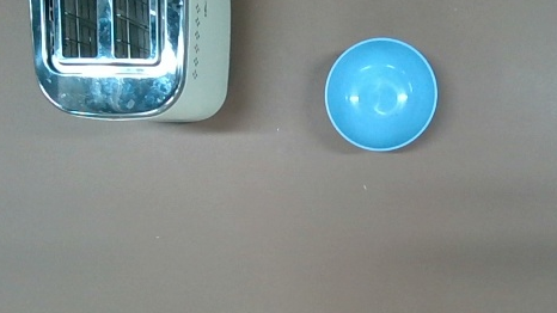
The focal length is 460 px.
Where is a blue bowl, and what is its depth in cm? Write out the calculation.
Position in the image: (380, 84)
Edges: (381, 38), (381, 151)
Size in the image = 151 - 38 = 113 px
Physical size: about 13.8 cm
Distance = focal length * physical size / size in the image = 460 * 13.8 / 113 = 56.2 cm
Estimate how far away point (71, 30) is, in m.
0.47
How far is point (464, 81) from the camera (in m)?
0.61
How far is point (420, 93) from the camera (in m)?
0.57
